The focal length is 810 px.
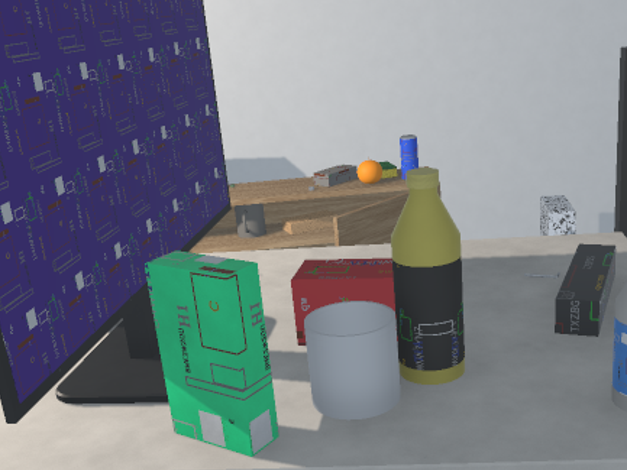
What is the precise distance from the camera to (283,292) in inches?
41.23

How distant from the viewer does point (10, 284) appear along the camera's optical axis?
0.593m

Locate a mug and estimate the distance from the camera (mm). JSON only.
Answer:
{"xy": [354, 360], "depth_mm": 697}

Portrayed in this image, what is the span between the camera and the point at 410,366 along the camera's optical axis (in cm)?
76.6

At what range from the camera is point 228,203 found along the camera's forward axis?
1.128 meters

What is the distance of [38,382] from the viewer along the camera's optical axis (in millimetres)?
620

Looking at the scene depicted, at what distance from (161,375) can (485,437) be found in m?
0.340

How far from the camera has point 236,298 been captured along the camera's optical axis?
25.06 inches

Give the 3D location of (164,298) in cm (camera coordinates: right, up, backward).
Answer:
(-12.3, -5.4, -67.7)

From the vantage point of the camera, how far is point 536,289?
3.183ft

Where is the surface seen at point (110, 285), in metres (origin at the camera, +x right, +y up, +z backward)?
(-0.185, -0.048, -0.752)

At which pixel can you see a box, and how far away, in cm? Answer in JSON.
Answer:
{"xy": [215, 349], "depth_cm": 65.7}

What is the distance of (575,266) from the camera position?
91.9cm
